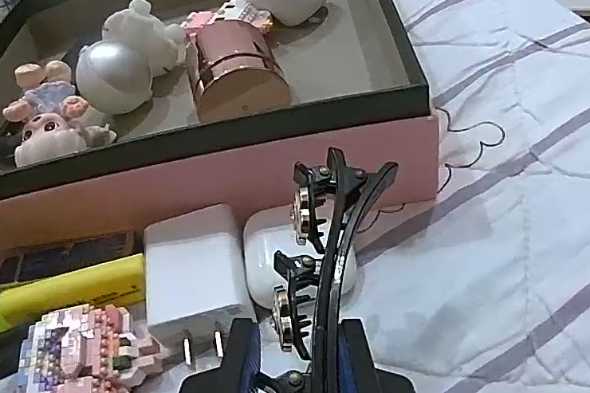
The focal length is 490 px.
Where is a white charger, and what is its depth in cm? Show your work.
Position in the image: (193, 254)
Endpoints: (181, 215), (206, 345)
Size in the image = √((206 - 181)² + (345 - 215)²) = 132 px
Actual size ≈ 5.5 cm
Depth = focal length · actual size / size in the image = 490 · 5.5 / 132 = 20.4 cm
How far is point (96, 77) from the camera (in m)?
0.255
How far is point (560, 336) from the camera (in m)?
0.155
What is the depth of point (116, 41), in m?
0.264
